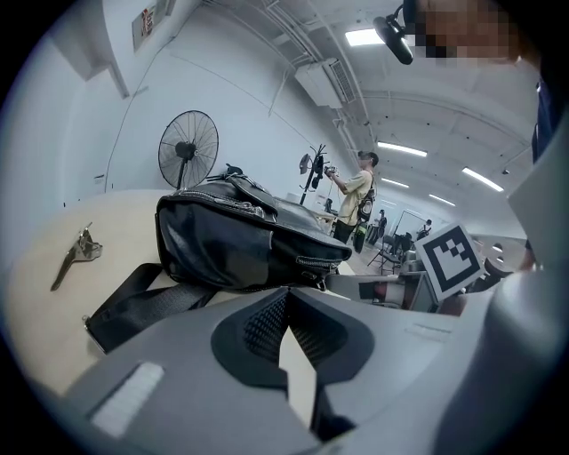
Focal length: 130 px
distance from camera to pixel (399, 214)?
4196 millimeters.
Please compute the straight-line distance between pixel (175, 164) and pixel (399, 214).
6245 millimeters.
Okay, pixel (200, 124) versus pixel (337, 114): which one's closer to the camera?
Pixel (200, 124).
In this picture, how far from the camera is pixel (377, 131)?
2620 millimeters.
